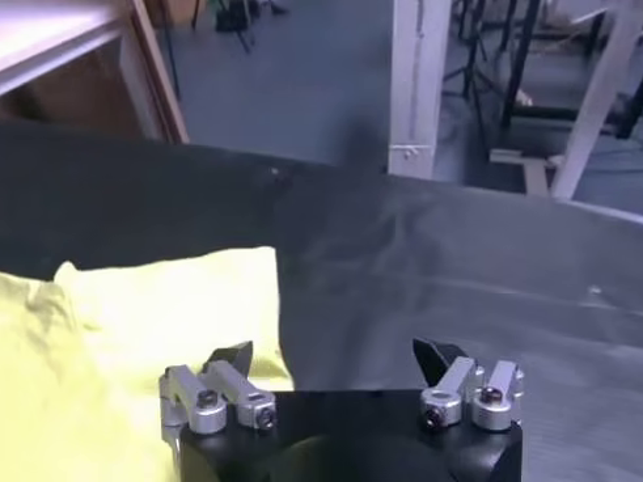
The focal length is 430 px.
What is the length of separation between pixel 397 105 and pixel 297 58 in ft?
7.000

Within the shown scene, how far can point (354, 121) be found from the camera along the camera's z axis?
2273 millimetres

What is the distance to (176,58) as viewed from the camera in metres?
3.133

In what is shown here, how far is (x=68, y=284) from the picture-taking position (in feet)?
1.092

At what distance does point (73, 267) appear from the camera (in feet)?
1.141

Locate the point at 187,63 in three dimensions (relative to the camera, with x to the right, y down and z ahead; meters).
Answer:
(-0.940, -1.247, 3.029)

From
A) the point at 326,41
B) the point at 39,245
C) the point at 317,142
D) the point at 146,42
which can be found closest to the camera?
the point at 39,245

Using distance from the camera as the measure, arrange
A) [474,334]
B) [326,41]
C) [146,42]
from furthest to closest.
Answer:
[326,41]
[146,42]
[474,334]

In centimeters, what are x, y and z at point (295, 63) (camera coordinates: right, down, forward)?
(-17.6, -118.4, 289.5)

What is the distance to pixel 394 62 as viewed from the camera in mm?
988

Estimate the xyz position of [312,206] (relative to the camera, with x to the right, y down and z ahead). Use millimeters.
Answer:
(-8, -31, 390)

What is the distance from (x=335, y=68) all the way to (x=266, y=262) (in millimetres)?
2684

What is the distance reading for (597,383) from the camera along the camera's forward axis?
0.827 ft

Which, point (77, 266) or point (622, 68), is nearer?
point (77, 266)

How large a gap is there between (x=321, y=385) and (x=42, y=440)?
0.167 m

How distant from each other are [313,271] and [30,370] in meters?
0.205

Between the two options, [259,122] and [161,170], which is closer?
[161,170]

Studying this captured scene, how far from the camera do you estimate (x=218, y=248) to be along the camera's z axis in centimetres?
35.8

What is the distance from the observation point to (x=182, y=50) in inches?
127.54

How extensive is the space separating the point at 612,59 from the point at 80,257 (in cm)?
127.7

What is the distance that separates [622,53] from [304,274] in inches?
46.47

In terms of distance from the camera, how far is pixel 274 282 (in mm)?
325

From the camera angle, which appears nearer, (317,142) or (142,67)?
(142,67)
